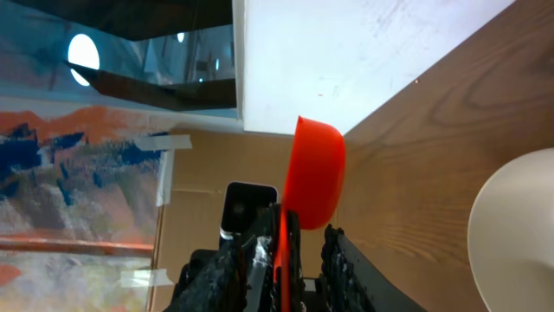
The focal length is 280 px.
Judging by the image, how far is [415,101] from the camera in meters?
0.567

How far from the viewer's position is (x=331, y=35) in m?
0.459

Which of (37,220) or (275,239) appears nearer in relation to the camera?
(275,239)

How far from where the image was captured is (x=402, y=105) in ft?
2.018

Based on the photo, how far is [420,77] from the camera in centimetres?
55.7

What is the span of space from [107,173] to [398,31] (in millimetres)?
935

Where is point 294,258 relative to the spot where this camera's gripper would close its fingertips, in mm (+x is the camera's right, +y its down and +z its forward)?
(9, 8, 20)

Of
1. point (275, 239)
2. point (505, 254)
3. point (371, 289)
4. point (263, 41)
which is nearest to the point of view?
point (371, 289)

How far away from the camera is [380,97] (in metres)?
0.674

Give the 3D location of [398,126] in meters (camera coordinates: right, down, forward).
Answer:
(0.277, -0.061, 0.624)

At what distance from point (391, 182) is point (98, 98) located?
939mm

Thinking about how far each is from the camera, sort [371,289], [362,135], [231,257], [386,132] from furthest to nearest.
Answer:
1. [362,135]
2. [386,132]
3. [231,257]
4. [371,289]

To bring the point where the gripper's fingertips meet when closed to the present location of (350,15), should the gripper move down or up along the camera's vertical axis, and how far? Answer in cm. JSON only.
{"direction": "up", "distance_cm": 23.7}

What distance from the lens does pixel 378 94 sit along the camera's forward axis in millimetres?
653

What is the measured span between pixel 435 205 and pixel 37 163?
44.96 inches

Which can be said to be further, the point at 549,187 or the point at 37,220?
the point at 37,220

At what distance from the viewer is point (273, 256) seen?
119 mm

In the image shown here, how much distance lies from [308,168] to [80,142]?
105.7 cm

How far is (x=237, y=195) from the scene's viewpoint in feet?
0.726

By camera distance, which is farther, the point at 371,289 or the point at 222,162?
the point at 222,162

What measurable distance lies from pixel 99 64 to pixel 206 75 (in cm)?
27.2

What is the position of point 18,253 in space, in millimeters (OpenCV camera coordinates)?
(-797, 309, 869)

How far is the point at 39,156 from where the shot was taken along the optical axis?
917 millimetres

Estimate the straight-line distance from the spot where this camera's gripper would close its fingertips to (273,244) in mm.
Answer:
25

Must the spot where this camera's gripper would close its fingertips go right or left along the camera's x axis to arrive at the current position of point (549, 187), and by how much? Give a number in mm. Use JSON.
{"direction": "right", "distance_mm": 244}

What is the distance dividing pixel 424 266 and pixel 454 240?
9.5 centimetres

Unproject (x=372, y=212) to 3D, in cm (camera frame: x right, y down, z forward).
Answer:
(25.1, 14.8, 71.4)
